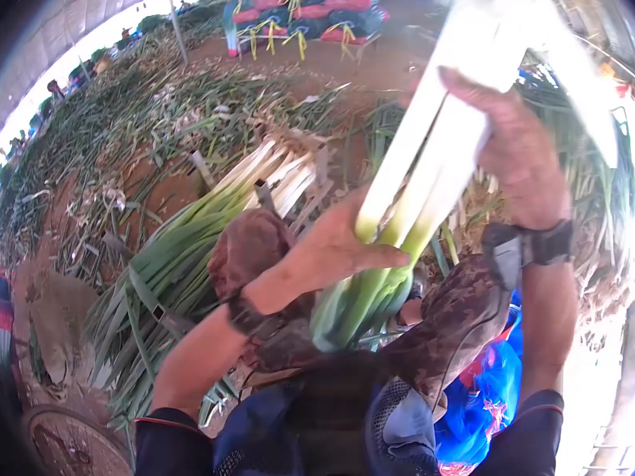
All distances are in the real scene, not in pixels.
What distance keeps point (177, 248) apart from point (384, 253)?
1.636 ft

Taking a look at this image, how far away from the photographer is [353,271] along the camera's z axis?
233mm

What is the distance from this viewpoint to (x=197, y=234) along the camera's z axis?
22.79 inches

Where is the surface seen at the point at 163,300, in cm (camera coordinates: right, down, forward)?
(-36.1, 14.1, 46.9)

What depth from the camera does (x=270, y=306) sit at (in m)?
0.239

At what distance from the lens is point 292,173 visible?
2.523 ft

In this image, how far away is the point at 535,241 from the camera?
0.149 m

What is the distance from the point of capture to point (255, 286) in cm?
23.7

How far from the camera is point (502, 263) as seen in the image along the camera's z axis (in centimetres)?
16.5

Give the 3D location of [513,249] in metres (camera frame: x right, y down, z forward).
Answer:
(0.164, 0.009, 0.157)

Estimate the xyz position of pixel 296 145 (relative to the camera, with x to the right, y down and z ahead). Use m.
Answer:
(-0.079, -0.321, 0.810)

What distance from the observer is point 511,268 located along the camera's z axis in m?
0.166

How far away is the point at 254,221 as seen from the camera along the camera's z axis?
0.432m
